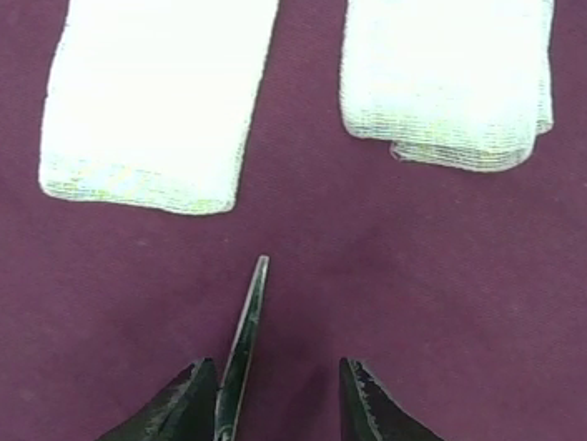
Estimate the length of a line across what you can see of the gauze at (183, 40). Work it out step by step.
Real size ~ 4.7 cm
Endpoints: (65, 23), (264, 53)
Apparent size = sqrt((264 - 65)**2 + (53 - 23)**2) = 201 px
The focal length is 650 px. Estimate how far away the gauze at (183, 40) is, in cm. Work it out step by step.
Distance from the camera = focal length * real size / apparent size = 650 * 4.7 / 201 = 15.2 cm
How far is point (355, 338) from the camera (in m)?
0.163
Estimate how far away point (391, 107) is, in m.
0.155
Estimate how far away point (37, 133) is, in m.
0.152
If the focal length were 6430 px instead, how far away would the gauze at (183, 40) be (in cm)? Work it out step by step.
Distance from the camera = focal length * real size / apparent size = 6430 * 4.7 / 201 = 150.4 cm
